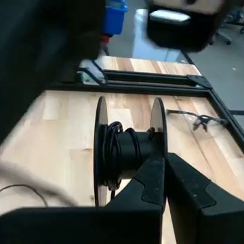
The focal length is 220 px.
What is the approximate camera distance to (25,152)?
37.7 centimetres

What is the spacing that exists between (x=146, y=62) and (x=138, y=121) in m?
0.278

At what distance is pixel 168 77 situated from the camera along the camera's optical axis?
0.597 meters

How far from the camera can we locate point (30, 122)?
0.427 metres

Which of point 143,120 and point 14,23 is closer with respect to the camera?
point 14,23

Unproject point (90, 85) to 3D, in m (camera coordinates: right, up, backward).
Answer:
(-0.070, 0.083, -0.513)

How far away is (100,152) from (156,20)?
71 mm

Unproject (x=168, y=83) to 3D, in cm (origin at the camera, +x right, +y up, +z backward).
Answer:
(13.0, 10.6, -59.9)

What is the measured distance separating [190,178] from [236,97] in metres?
2.401

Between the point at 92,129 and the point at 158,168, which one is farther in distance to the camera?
the point at 92,129

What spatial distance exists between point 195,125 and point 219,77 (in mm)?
2228

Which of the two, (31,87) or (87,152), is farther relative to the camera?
(87,152)

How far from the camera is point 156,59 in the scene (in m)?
1.707

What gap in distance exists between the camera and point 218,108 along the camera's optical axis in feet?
1.750

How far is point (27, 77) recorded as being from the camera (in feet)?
0.211

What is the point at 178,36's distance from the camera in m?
0.096

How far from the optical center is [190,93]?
1.872 ft

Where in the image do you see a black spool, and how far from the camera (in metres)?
(128, 150), 0.124 metres
